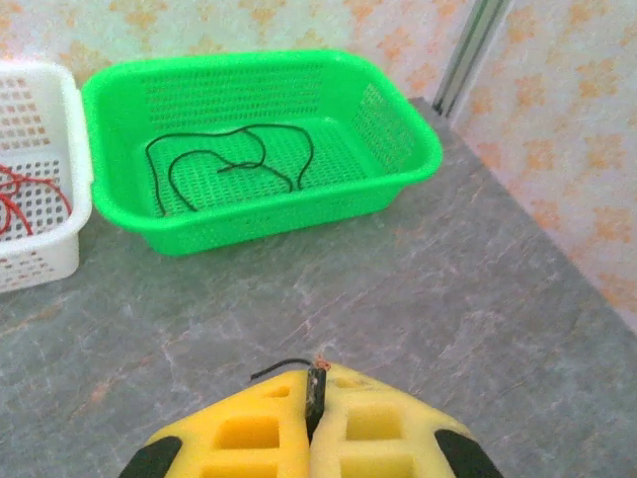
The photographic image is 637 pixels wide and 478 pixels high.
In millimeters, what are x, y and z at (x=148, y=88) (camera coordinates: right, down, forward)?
(-211, -187, 489)

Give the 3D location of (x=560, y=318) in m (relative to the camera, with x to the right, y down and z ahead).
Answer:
(0.281, 0.092, 0.461)

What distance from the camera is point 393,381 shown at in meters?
0.385

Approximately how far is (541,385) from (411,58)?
50.6cm

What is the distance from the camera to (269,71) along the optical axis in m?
0.540

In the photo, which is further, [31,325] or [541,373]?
[541,373]

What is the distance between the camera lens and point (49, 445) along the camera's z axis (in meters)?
0.310

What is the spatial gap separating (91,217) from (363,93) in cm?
38.7

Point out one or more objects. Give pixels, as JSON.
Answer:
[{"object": "black cable", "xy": [318, 393]}]

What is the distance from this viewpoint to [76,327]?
368 millimetres

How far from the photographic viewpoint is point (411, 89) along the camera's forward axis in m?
0.695

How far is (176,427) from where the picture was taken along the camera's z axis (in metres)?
0.065

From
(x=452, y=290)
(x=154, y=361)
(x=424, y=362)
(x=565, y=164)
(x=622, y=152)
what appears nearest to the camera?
(x=154, y=361)

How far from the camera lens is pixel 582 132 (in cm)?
53.2

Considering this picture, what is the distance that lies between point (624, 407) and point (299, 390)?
0.475 metres

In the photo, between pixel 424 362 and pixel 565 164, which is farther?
pixel 565 164

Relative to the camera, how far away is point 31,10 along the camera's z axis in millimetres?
401
